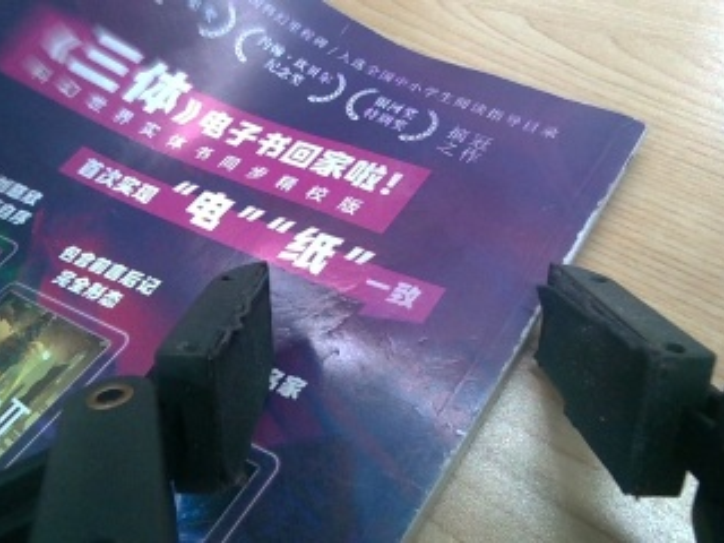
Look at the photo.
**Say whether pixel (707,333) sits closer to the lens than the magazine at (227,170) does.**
Yes.

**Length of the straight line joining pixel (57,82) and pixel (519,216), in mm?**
About 146 mm.

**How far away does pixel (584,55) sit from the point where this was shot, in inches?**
About 6.2 in.

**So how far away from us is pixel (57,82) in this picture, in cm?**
About 15.4 cm.

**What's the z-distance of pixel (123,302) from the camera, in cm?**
About 11.7 cm.

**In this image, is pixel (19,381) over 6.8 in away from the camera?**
No.

